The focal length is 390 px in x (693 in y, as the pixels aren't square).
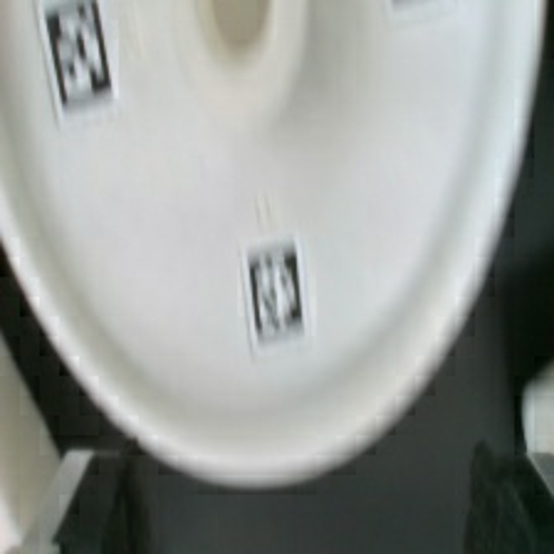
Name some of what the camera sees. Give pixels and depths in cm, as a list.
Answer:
- disc [248,199]: 14.9 cm

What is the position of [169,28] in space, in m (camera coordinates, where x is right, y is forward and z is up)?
(-0.038, 0.134, 0.047)

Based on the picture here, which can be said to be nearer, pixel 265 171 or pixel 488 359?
pixel 265 171

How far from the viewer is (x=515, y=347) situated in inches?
6.79

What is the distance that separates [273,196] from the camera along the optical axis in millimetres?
150

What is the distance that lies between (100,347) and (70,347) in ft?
0.03

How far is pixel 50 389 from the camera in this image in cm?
17.4

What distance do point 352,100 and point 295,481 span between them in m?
0.10

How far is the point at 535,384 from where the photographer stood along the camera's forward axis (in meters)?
0.17

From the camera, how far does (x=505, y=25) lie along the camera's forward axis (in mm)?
141

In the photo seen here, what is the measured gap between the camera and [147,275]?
15.2cm

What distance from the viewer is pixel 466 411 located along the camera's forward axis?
7.02 inches

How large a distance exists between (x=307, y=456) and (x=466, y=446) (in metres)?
0.08

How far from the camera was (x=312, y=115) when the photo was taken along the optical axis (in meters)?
0.15

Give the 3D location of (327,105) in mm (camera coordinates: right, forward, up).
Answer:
(18, 149, 36)

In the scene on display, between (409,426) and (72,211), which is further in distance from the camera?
(409,426)

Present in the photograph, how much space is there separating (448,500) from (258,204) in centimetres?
12.2
